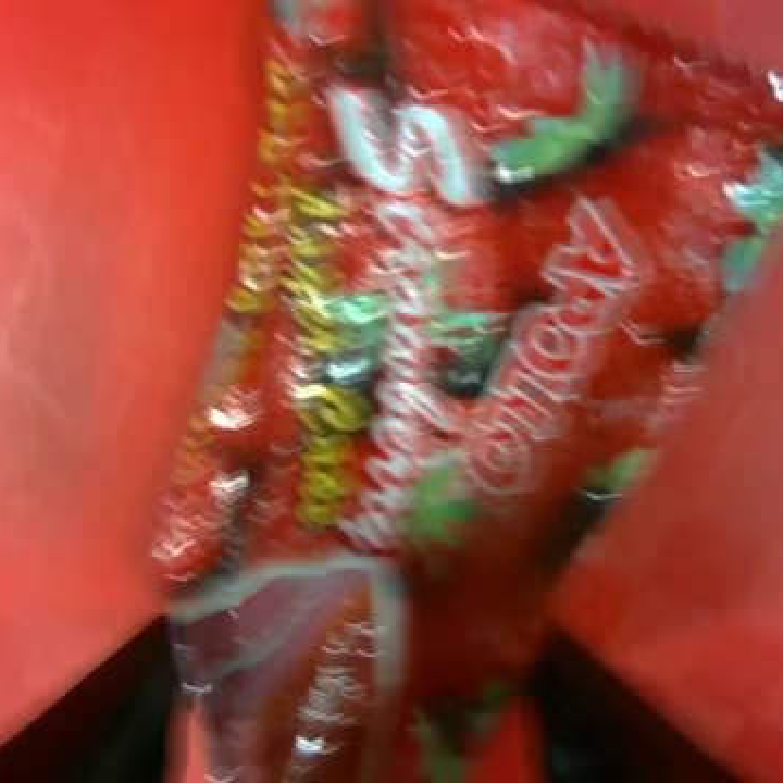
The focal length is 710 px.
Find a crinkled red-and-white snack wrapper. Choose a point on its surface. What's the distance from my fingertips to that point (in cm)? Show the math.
Where the fingertips would meet: pixel (353, 648), depth ≈ 9.5 cm
Crinkled red-and-white snack wrapper: pixel (425, 373), depth ≈ 8.0 cm
Forward = object depth - fingertip depth = 8.0 - 9.5 = -1.5 cm
Right of the fingertips ≈ 0.8 cm
Down from the fingertips ≈ -3.7 cm
Distance = sqrt(forward^2 + right^2 + down^2) = sqrt((-1.5)^2 + 0.8^2 + (-3.7)^2) = 4.1 cm
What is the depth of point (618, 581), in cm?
9.5
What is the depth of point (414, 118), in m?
0.075
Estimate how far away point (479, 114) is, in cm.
7.4
